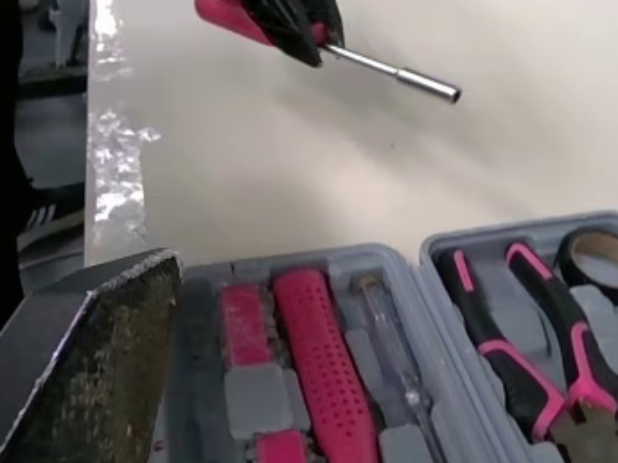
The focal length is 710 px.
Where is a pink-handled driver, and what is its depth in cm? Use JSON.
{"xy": [320, 372], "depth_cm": 27.1}
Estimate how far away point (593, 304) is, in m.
0.312
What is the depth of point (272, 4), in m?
0.364
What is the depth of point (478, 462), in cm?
24.4
